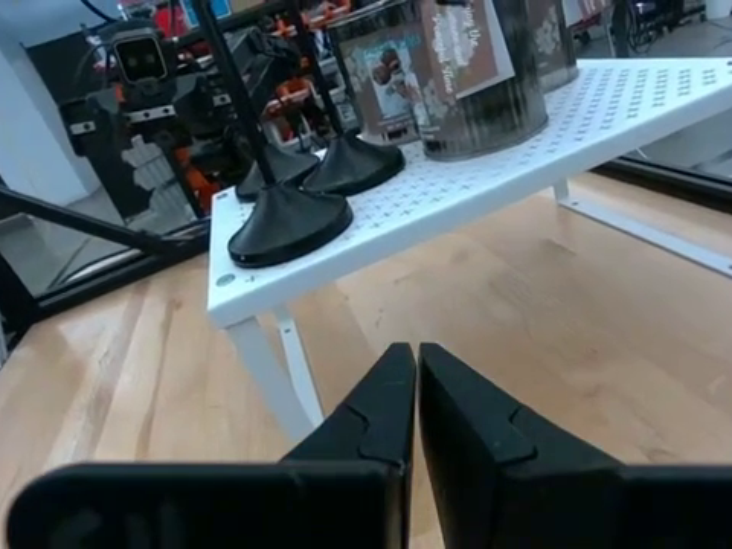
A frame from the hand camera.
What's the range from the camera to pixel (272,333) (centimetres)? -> 47.6 centimetres from the camera.
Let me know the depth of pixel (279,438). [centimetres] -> About 34.7 centimetres from the camera.
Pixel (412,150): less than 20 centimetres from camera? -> Nope
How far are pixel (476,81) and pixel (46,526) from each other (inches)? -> Approximately 9.6 inches.
